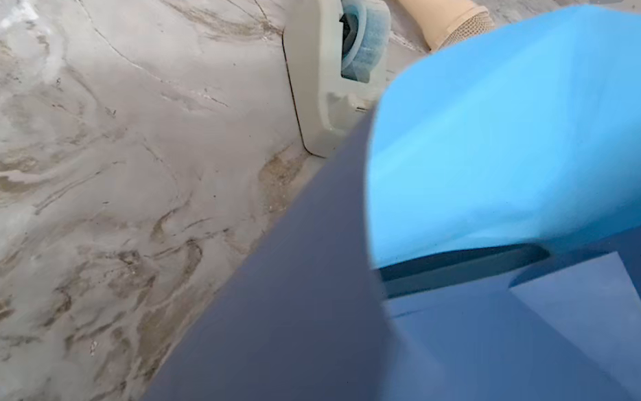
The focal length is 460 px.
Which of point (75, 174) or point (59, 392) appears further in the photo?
point (75, 174)

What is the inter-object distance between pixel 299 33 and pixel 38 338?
0.256 metres

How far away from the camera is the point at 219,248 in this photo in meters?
0.253

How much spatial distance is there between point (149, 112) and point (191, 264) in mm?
95

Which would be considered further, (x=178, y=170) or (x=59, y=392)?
(x=178, y=170)

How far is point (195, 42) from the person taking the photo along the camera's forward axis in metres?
0.314

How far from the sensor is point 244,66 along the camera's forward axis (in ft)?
1.072

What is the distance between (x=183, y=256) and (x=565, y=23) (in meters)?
0.190

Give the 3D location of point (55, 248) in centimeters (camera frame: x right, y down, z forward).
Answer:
(-13.1, 2.3, 20.4)

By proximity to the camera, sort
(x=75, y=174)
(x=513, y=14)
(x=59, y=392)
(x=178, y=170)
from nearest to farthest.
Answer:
(x=59, y=392) < (x=75, y=174) < (x=178, y=170) < (x=513, y=14)

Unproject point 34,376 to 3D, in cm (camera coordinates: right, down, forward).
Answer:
(-12.3, 7.2, 17.8)

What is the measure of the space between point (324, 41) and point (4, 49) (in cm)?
20.4

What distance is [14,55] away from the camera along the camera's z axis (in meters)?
0.234

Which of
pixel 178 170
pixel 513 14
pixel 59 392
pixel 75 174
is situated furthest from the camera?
pixel 513 14

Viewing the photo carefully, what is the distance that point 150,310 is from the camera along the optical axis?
0.218 metres

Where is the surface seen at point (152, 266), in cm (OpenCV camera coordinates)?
(-8.8, 3.3, 22.8)

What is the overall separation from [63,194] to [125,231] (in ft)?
0.124

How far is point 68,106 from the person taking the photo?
0.240 meters

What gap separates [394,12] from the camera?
453mm

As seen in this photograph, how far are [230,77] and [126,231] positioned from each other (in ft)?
0.441

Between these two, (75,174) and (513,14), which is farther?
(513,14)

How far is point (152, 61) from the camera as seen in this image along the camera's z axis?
0.286m

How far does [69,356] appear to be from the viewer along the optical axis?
18.9 centimetres
